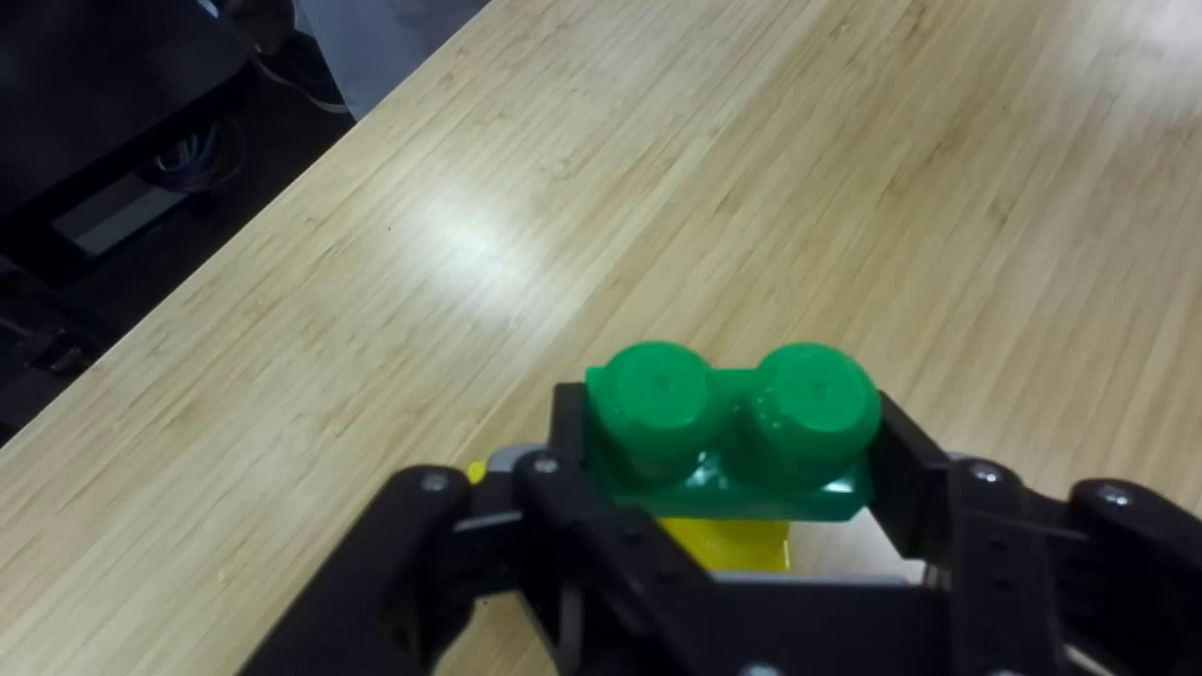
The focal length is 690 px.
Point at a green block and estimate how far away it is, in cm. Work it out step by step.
Position in the image: (731, 442)
Endpoints: (591, 428), (876, 433)
Span in pixels = sqrt((876 - 591)^2 + (433 - 428)^2) = 285 px
Physical span ≈ 5.6 cm
Depth = focal length * physical span / span in pixels = 690 * 5.6 / 285 = 13.6 cm
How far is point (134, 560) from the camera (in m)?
0.24
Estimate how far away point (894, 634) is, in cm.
8.6
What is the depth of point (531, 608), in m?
0.12
